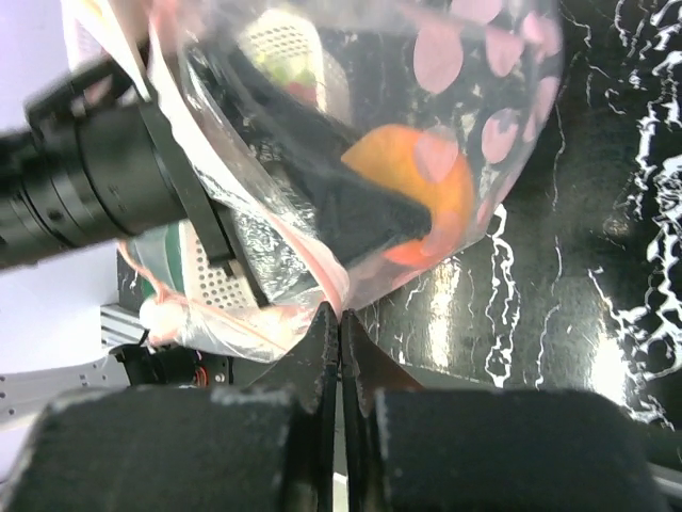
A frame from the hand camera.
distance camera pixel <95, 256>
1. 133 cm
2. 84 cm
2
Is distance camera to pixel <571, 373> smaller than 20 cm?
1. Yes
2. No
2
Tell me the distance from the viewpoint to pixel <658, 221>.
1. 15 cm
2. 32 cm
2
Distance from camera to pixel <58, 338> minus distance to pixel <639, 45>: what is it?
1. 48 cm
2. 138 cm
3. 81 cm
1
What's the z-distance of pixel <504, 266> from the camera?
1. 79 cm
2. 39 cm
2
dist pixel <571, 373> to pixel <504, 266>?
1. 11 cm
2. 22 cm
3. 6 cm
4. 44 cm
1
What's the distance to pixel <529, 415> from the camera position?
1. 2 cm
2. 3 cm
2
